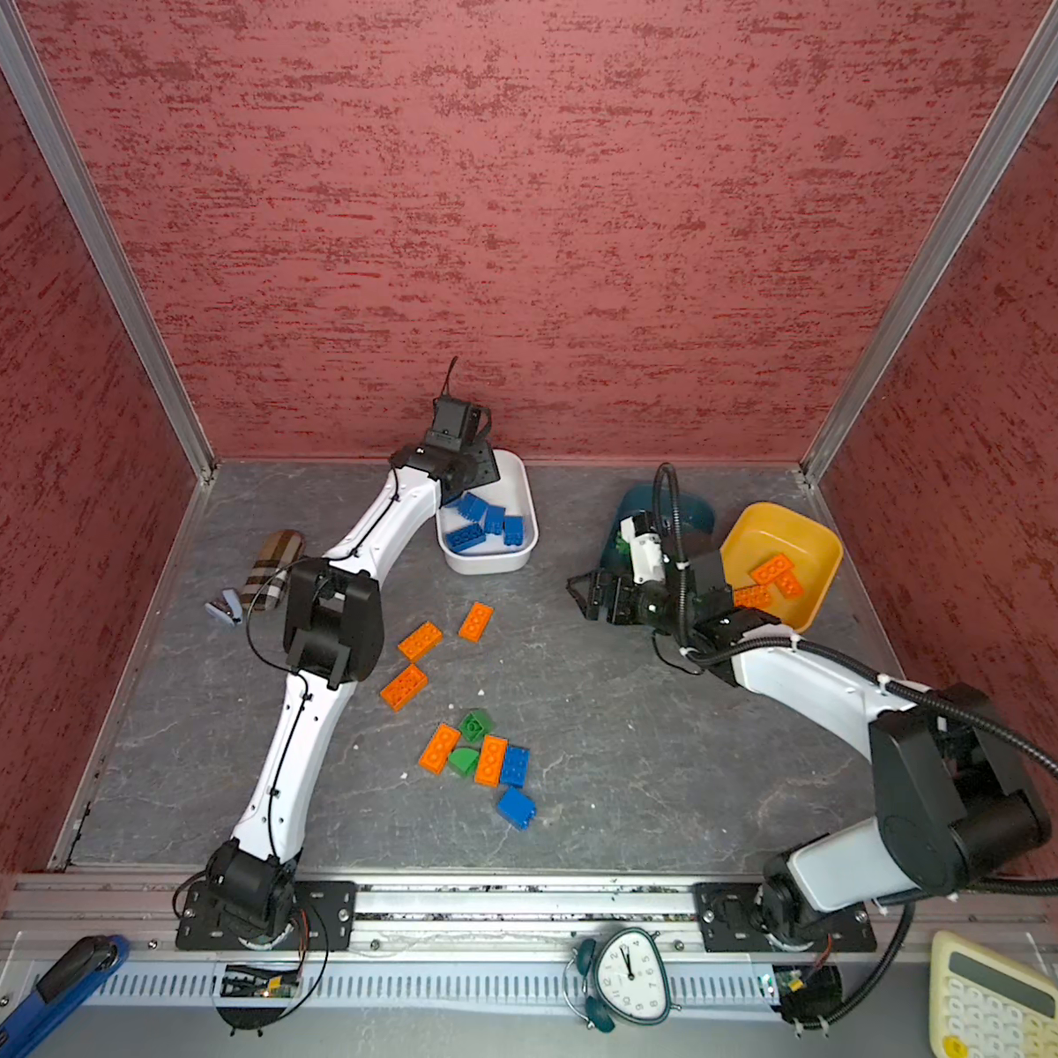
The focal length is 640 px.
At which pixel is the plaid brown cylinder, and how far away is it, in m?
(286, 548), 1.069 m
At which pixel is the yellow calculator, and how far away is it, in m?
(985, 1003), 0.688 m
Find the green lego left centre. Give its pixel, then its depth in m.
(476, 725), 0.887 m
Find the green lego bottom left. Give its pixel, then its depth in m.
(463, 760), 0.855 m
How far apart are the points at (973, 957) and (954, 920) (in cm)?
6.6
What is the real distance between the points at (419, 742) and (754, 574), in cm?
61.0
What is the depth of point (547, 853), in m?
0.809
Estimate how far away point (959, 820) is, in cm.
44.8
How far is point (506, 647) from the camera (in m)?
0.993
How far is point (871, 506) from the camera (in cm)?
110.0
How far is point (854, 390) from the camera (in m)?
1.098
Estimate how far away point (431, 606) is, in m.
1.043
